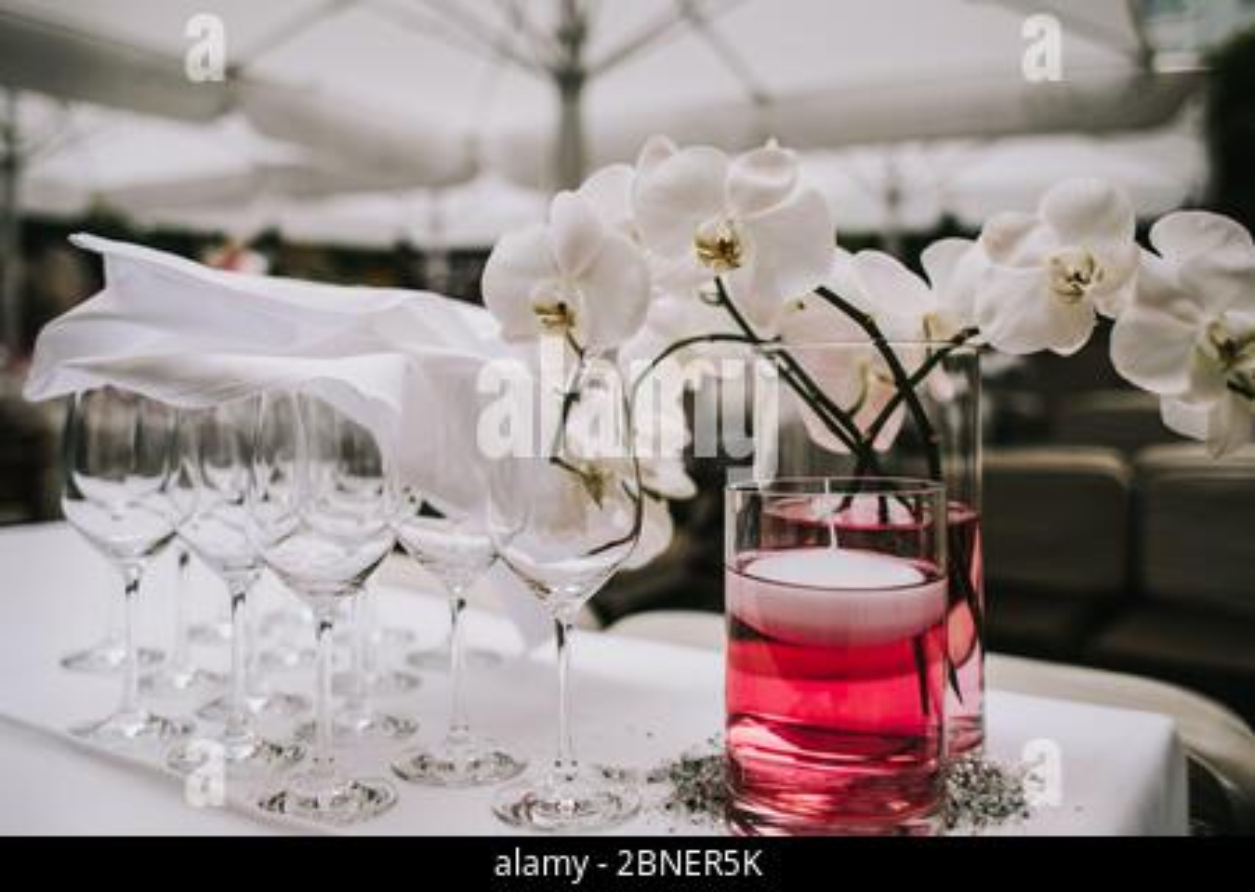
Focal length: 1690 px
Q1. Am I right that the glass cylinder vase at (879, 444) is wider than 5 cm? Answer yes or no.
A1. Yes

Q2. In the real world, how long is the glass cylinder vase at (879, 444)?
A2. 20.2 cm

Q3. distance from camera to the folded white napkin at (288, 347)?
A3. 89.7 cm

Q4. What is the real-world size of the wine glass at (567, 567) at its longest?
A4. 20.4 cm

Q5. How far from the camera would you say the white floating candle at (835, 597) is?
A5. 70.4 cm

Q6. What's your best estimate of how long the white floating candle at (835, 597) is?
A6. 9.0 cm

